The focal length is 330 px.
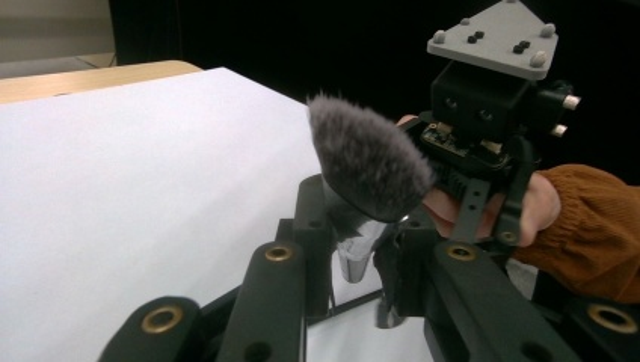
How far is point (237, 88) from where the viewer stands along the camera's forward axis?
0.529 meters

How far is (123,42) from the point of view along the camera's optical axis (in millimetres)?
1178

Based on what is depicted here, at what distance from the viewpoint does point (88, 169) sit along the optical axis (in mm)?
284

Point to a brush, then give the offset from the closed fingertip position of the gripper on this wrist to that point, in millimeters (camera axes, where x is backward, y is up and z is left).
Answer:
(367, 162), offset (45, 11, 0)

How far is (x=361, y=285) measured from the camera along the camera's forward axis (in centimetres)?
26.4

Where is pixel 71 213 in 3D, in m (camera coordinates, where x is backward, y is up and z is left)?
(-0.242, -0.024, 0.185)

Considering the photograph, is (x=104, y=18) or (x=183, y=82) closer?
(x=183, y=82)

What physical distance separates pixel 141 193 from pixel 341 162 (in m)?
0.262

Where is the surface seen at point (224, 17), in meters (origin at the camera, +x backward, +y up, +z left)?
(-1.169, 0.588, 0.346)

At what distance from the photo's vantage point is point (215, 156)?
355 mm

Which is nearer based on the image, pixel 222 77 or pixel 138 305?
pixel 138 305

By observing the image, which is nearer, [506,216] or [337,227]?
[337,227]

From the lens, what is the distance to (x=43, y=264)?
204 mm

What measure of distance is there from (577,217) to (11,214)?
0.414 meters

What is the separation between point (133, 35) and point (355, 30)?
2.717ft

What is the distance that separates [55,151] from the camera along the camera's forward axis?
29.1 cm

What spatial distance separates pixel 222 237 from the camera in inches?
10.41

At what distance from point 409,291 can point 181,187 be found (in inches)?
10.45
